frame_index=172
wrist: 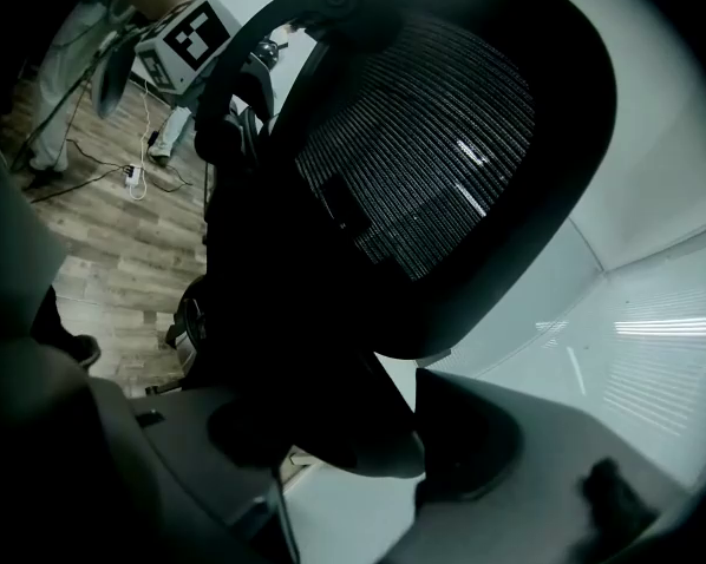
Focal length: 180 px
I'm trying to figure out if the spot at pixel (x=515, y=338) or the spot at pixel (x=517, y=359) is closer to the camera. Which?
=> The spot at pixel (x=517, y=359)
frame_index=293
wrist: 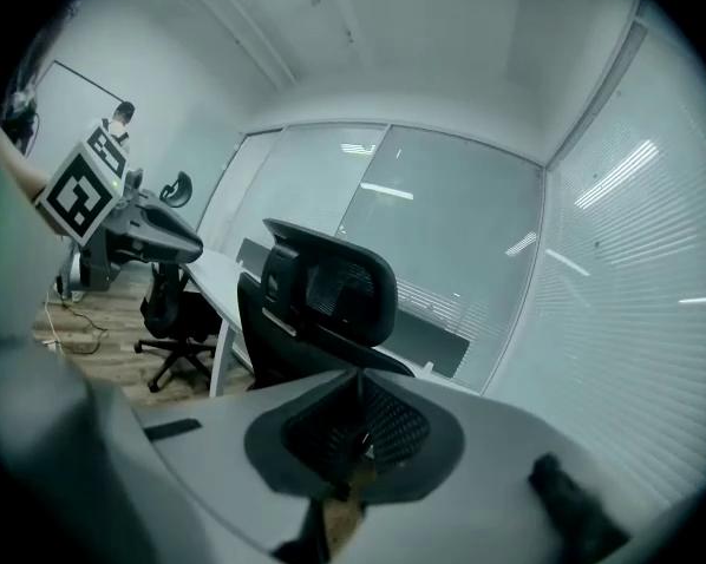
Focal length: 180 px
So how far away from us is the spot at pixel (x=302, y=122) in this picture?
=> 156.6 cm
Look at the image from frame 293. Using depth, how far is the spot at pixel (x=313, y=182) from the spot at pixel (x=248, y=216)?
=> 78.1 cm
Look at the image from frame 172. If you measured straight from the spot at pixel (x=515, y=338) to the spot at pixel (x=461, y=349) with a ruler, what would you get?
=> 38.4 cm
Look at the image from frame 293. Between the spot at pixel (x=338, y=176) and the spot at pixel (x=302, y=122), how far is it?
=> 106.4 cm
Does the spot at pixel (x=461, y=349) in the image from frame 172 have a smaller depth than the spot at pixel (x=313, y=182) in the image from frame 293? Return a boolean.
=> True
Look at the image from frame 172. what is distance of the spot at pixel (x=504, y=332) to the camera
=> 92.6 cm
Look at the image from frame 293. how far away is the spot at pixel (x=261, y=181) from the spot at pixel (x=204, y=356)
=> 178.3 cm
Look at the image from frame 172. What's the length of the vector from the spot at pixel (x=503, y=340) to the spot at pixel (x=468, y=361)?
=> 27.7 cm
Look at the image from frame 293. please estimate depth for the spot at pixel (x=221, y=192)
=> 197.4 cm
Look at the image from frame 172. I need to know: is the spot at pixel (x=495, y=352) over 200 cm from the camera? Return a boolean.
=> False
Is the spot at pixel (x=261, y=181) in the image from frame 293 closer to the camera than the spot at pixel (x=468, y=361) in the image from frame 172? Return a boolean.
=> False
